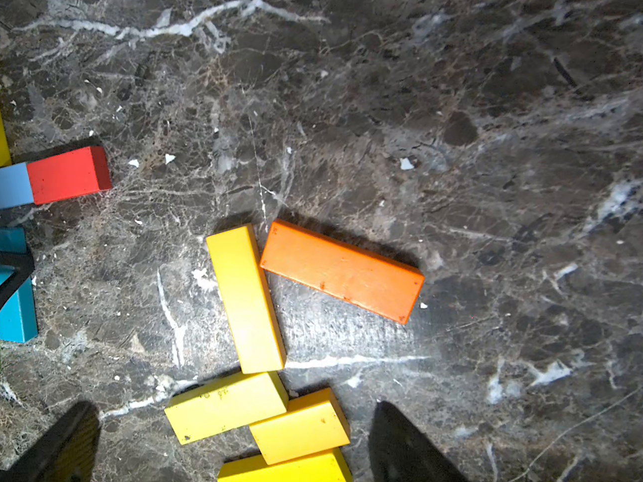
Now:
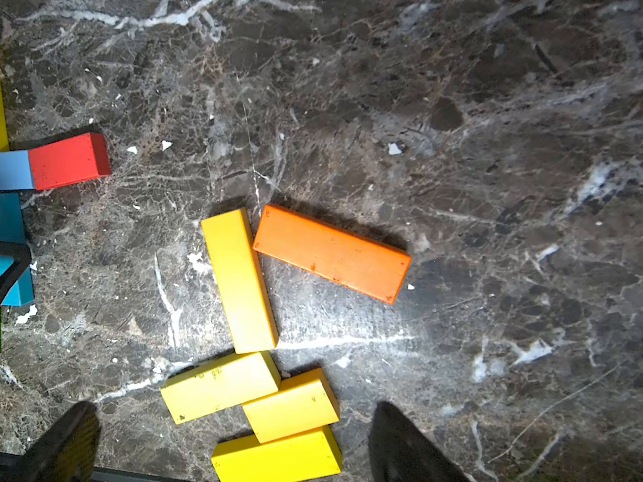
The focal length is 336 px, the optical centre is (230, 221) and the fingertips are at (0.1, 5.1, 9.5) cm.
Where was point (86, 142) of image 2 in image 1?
[87, 155]
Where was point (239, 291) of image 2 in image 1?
[245, 309]
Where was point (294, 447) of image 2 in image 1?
[303, 469]
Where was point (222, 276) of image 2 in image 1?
[227, 293]
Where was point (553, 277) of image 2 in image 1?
[572, 296]
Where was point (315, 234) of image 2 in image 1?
[324, 251]
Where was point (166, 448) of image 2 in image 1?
[170, 467]
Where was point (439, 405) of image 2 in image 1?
[453, 426]
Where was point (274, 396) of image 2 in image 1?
[282, 416]
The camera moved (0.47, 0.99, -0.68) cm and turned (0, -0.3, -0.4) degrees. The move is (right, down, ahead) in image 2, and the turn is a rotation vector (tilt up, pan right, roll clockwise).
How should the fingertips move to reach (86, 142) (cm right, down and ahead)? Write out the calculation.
Same point in image 1: (87, 155)
Lens distortion: small
Corrected for the turn = (87, 155) rotated by (0, 0.3, 0.4) degrees = (90, 154)
Parallax in y = 154 − 142 = 12 px
Pixels from centre = 154 − 221 = -67 px
Depth = (focal length × move down − pixels from centre × move ahead) ÷ parallax = (336 × 0.99 − (-67) × (-0.68)) ÷ 12 = (332.64 − 45.56) ÷ 12 = 287.08 ÷ 12 = 23.9 cm
Right of the camera ≈ -10.2 cm
Down from the camera ≈ -5.2 cm
Offset = (right, down, depth) − fingertips = (-10.2, -5.2, 23.9) − (0.1, 5.1, 9.5) = (-10.3, -10.3, 14.4) cm
Between the fingers? no
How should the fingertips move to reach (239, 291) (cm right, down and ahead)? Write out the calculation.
Same point in image 1: (245, 309)
Lens distortion: small
Corrected for the turn = (245, 309) rotated by (0, 0.3, 0.4) degrees = (246, 309)
Parallax in y = 309 − 291 = 18 px
Pixels from centre = 309 − 221 = 88 px
Depth = (focal length × move down − pixels from centre × move ahead) ÷ parallax = (336 × 0.99 − 88 × (-0.68)) ÷ 18 = (332.64 − (-59.84)) ÷ 18 = 392.48 ÷ 18 = 21.8 cm
Right of the camera ≈ 0.5 cm
Down from the camera ≈ 4.3 cm
Offset = (right, down, depth) − fingertips = (0.5, 4.3, 21.8) − (0.1, 5.1, 9.5) = (0.4, -0.8, 12.3) cm
Between the fingers? no
